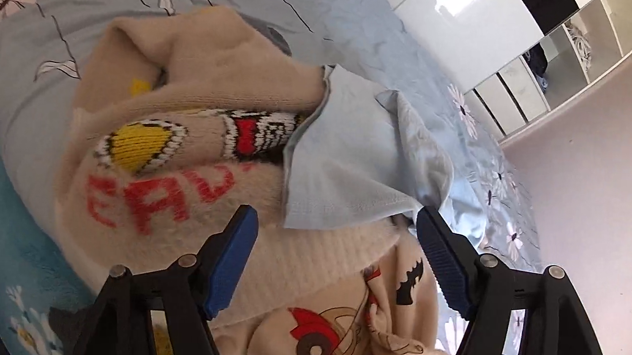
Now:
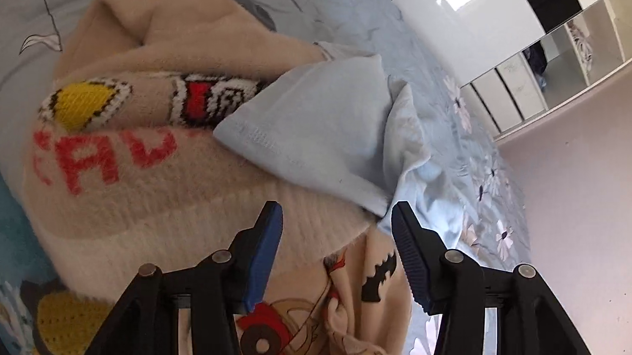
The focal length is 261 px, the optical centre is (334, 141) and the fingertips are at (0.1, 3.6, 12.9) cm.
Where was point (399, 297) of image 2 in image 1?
[428, 298]
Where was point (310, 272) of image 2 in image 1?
[351, 283]
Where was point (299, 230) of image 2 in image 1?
[344, 247]
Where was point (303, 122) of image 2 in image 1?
[339, 151]
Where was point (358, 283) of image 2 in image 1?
[393, 288]
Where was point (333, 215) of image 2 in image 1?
[370, 232]
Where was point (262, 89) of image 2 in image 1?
[300, 121]
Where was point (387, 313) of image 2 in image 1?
[418, 312]
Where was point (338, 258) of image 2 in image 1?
[374, 268]
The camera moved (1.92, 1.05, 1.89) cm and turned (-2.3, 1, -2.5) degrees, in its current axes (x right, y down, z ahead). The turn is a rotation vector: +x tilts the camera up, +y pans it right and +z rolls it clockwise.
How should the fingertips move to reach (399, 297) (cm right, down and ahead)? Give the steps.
In image 1: (428, 298)
Lens distortion: too large to triangulate
Depth ≈ 14.9 cm
Right of the camera ≈ 4.4 cm
Down from the camera ≈ 10.6 cm
Offset = (right, down, depth) - fingertips = (4.4, 10.6, 14.9) - (0.1, 3.6, 12.9) = (4.3, 7.0, 2.0) cm
Between the fingers? no
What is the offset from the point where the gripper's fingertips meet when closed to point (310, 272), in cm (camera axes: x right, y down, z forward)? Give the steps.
In image 1: (351, 283)
Lens distortion: too large to triangulate
Depth ≈ 13.7 cm
Right of the camera ≈ -1.4 cm
Down from the camera ≈ 7.6 cm
Offset = (right, down, depth) - fingertips = (-1.4, 7.6, 13.7) - (0.1, 3.6, 12.9) = (-1.5, 4.0, 0.8) cm
Between the fingers? no
